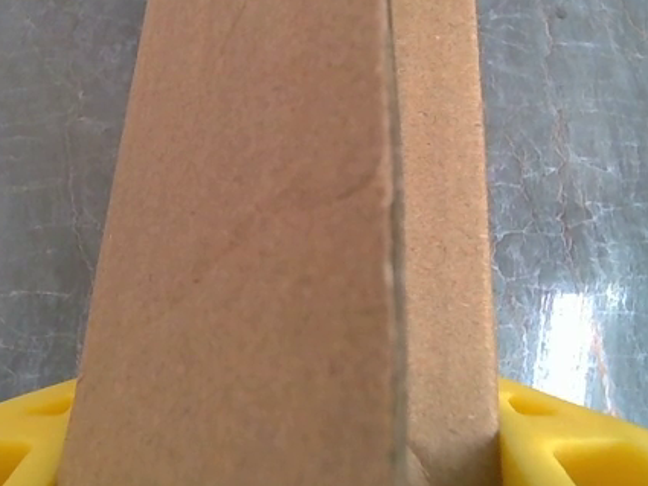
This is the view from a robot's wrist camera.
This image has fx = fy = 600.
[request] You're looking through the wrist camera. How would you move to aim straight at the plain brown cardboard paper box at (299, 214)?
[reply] Right: 0.1 inches / up: 1.6 inches.
